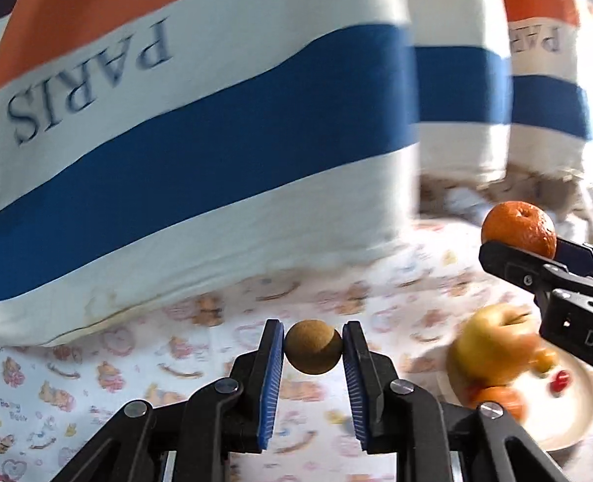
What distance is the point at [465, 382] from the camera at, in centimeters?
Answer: About 24 centimeters
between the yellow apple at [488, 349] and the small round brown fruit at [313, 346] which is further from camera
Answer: The yellow apple
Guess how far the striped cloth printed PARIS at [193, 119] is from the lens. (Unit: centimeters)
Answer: About 15 centimeters
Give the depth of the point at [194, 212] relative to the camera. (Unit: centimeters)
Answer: About 16 centimeters
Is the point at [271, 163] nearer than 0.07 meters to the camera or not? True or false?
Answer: False
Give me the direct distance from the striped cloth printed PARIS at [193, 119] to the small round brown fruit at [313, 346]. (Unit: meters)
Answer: About 0.13 meters
